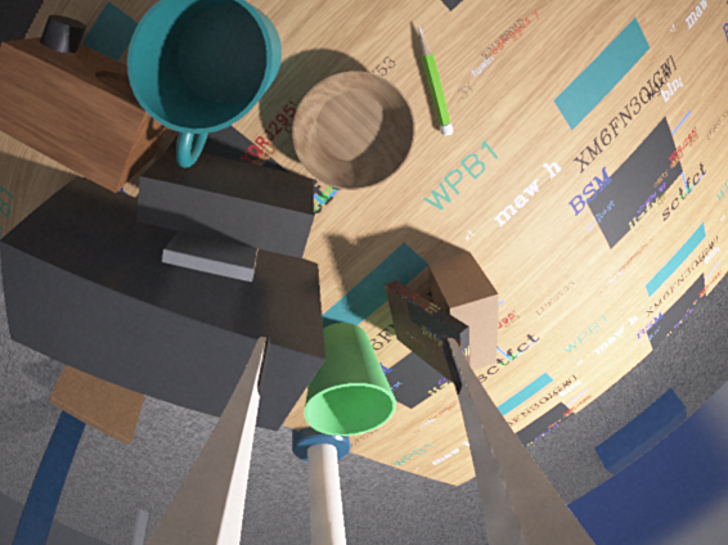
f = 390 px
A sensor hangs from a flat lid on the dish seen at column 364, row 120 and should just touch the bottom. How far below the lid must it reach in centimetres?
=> 2.2 centimeters
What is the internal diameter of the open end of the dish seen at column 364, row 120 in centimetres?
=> 9.6 centimeters
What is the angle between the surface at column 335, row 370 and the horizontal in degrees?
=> 82°
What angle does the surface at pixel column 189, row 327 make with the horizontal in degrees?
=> 1°
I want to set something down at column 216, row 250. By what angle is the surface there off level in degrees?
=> 79°
